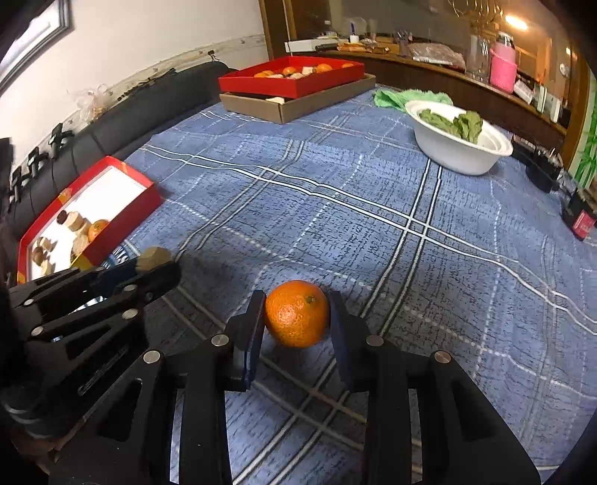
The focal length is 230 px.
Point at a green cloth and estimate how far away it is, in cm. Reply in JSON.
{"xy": [386, 98], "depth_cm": 35.3}
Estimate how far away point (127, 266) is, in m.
0.126
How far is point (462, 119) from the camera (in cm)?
19.6
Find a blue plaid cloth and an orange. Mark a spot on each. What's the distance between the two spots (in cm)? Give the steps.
Blue plaid cloth: at (473, 268), depth: about 13.6 cm
Orange: at (297, 309), depth: about 9.8 cm
Gap across the image: about 13.5 cm
Depth gap = 13.6 - 9.8 = 3.8 cm
Distance = sqrt(gap across the image^2 + depth gap^2) = sqrt(13.5^2 + 3.8^2) = 14.0 cm
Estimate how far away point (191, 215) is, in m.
0.211
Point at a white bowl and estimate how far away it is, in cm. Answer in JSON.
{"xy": [459, 155], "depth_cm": 18.8}
